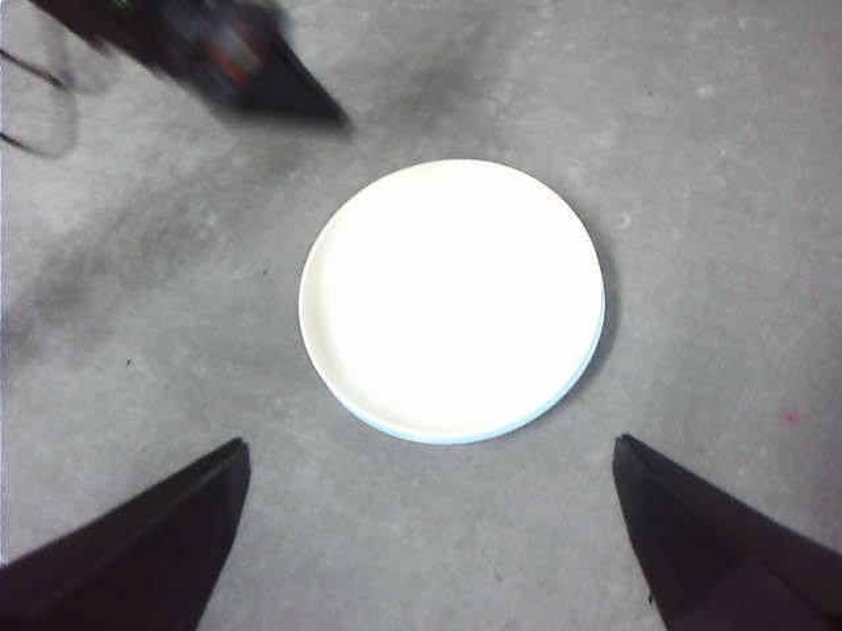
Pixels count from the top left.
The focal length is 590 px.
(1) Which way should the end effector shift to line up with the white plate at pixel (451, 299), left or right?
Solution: Right.
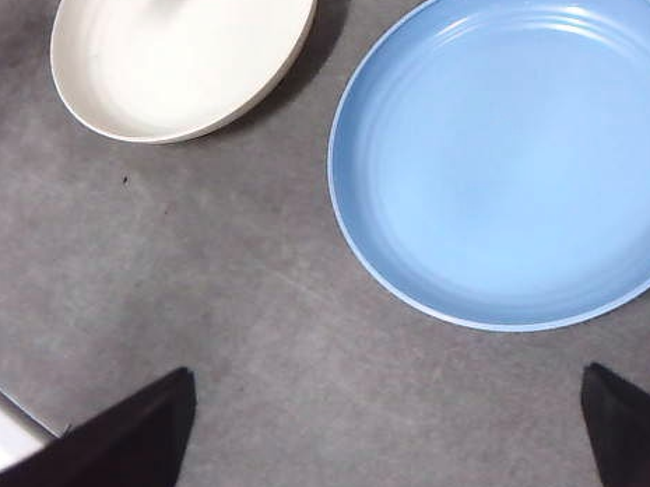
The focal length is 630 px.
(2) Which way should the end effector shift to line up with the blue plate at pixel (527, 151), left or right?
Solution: Right.
